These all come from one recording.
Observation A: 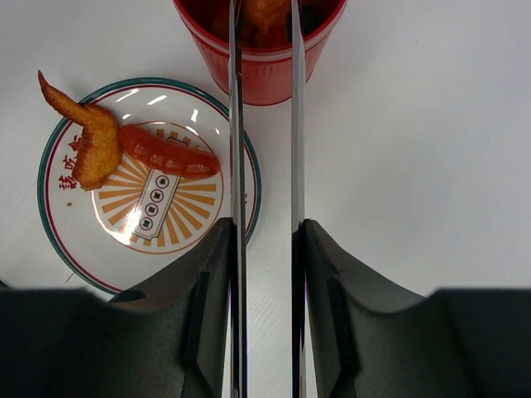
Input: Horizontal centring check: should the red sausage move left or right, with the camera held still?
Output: right
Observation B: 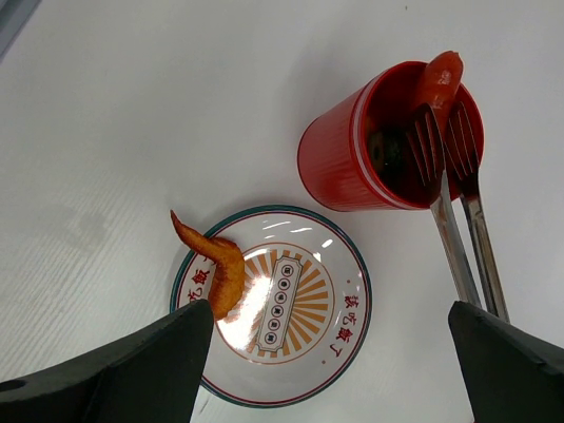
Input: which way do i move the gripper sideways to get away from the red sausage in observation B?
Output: left
